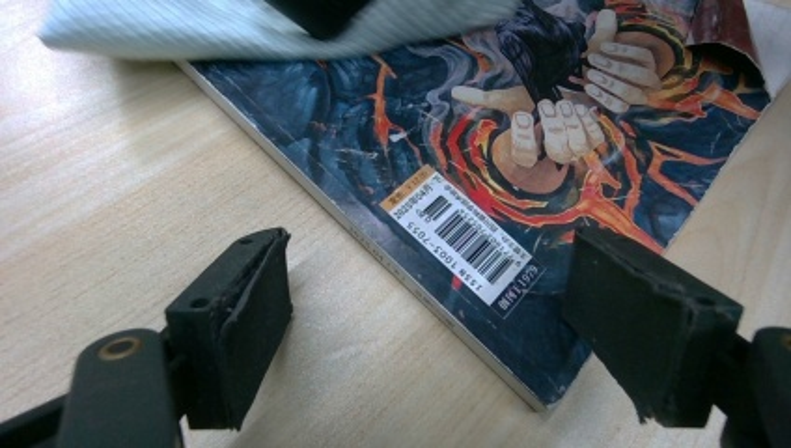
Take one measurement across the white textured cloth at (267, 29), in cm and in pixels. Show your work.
Actual span ≈ 13.0 cm
Edge pixels: (41, 29), (467, 29)
Span in pixels = 467 - 41 = 426 px
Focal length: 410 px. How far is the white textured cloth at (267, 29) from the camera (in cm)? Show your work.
Depth = focal length · actual span / span in pixels = 410 · 13.0 / 426 = 12.5 cm
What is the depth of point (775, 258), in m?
0.126
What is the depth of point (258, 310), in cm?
7.4
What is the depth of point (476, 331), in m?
0.099
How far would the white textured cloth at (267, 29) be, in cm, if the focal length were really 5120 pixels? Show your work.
Depth = focal length · actual span / span in pixels = 5120 · 13.0 / 426 = 156.2 cm
